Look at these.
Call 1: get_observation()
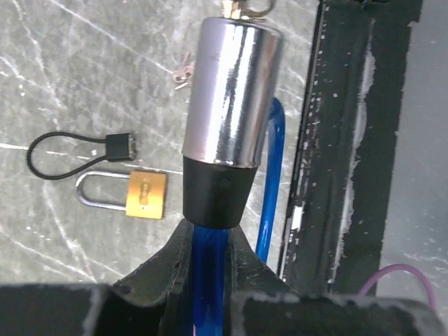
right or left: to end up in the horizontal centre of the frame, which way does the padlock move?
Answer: Right.
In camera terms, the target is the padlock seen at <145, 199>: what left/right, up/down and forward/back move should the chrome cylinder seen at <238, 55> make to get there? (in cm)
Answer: Left 10.7 cm / down 5.2 cm / forward 32.7 cm.
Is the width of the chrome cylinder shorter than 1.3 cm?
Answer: No.
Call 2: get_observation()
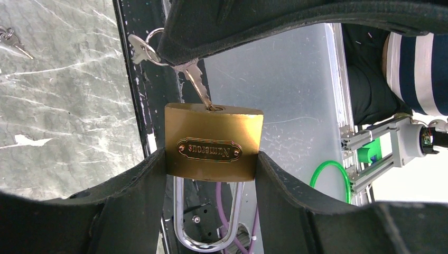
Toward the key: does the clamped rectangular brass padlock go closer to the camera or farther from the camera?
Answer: Farther.
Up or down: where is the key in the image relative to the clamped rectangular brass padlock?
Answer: Up.
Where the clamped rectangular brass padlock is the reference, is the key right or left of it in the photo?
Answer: Left.
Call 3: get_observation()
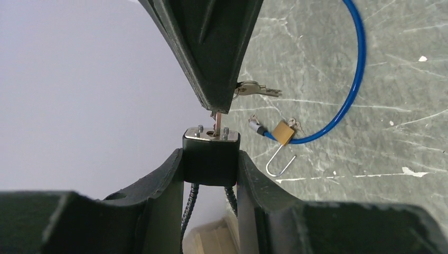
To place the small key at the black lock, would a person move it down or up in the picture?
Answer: Down.
